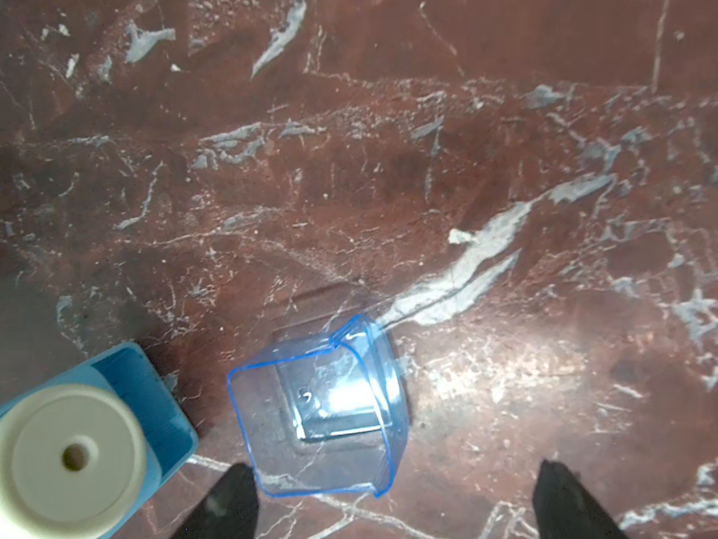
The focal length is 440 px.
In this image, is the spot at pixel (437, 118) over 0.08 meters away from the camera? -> yes
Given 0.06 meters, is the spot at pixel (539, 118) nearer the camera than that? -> no
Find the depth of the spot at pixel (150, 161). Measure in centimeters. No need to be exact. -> 20 centimeters
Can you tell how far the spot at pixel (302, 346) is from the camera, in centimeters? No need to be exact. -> 19 centimeters
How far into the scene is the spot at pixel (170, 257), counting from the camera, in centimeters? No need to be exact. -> 20 centimeters
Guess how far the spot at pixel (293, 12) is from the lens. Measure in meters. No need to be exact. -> 0.16 meters
